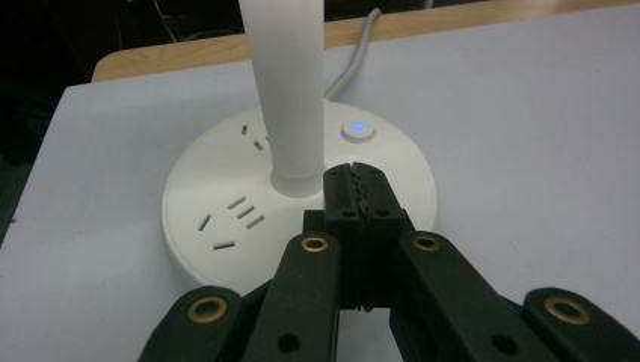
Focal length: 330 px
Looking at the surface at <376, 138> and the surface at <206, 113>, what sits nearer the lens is the surface at <376, 138>.
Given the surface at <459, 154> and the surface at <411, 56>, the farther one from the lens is the surface at <411, 56>.
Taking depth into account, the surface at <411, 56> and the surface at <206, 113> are 6.7 in apart.
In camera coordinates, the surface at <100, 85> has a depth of 9.8 in.
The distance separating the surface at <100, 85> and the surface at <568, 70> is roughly 14.2 in.
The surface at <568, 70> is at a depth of 9.9 in.
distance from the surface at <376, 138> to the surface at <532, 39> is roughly 9.0 in
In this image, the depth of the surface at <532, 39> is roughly 11.2 in.
